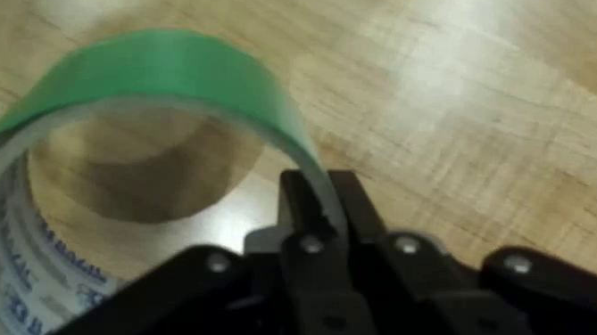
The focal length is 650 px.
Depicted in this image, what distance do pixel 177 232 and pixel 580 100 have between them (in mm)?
142

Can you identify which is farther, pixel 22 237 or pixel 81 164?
pixel 81 164

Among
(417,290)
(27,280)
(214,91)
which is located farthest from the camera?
(27,280)

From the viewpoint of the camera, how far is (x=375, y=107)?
220mm

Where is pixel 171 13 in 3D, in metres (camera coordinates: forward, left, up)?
(0.195, 0.039, 0.047)

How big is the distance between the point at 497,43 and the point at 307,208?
0.357 feet

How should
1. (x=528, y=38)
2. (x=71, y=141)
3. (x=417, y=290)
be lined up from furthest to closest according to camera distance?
(x=528, y=38) > (x=71, y=141) > (x=417, y=290)

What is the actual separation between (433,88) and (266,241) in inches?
3.83

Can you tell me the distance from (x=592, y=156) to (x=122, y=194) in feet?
0.53

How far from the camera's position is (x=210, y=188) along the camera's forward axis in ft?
0.71

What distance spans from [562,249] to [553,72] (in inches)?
2.62

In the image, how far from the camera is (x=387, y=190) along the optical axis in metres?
0.23

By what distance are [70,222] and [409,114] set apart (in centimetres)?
11.8

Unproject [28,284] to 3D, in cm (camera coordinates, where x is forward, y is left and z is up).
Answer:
(16.6, 7.1, -3.1)

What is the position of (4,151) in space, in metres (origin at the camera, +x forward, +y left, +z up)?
(0.130, 0.062, 0.003)

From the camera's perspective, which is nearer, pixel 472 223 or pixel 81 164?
pixel 81 164

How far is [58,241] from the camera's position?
0.20m

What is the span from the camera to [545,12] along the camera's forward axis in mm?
221

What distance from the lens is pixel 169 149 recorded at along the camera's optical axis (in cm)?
20.9

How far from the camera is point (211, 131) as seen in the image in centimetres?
21.0

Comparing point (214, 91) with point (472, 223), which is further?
point (472, 223)

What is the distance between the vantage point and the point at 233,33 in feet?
0.66

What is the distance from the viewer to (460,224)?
241 millimetres
